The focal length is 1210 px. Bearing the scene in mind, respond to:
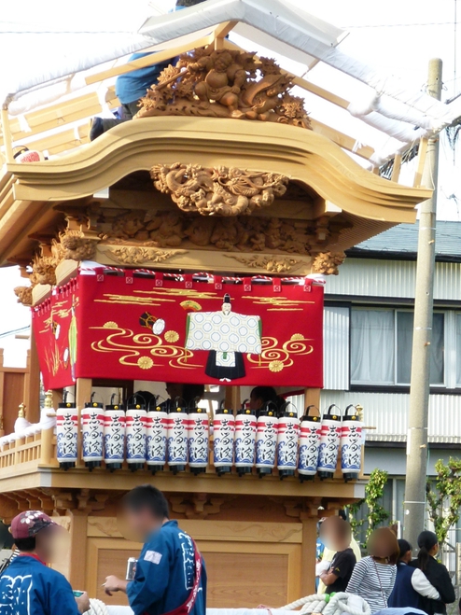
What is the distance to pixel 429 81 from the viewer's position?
14879mm

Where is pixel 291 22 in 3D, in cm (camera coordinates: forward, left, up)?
(1076, -53, 249)

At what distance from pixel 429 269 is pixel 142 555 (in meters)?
8.12

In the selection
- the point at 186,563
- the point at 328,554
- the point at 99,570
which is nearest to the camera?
the point at 186,563

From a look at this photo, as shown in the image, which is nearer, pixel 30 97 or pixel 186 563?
pixel 186 563

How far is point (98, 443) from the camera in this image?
34.2 ft

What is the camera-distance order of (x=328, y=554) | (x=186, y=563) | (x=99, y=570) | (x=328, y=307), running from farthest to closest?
(x=328, y=307) > (x=328, y=554) > (x=99, y=570) > (x=186, y=563)

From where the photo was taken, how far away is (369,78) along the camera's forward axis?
1109 centimetres

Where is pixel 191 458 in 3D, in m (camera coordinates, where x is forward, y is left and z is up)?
(10.62, 0.34, -1.33)

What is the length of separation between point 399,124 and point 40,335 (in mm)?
4539

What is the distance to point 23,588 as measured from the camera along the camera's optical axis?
6525 millimetres

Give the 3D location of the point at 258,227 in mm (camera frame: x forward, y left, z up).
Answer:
(11606, -271, 763)

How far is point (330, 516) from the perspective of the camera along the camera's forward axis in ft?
37.5

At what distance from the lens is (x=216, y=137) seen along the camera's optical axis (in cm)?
1095

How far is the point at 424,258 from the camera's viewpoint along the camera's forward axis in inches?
569

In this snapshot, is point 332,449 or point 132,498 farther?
point 332,449

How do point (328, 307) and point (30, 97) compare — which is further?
point (328, 307)

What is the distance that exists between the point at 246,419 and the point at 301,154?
2470 millimetres

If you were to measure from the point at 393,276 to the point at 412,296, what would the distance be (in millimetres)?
600

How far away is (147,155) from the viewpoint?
10.8 meters

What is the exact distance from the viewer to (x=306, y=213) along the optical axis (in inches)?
462

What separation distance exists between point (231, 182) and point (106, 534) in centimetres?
337

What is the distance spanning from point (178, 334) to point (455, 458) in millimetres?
16200
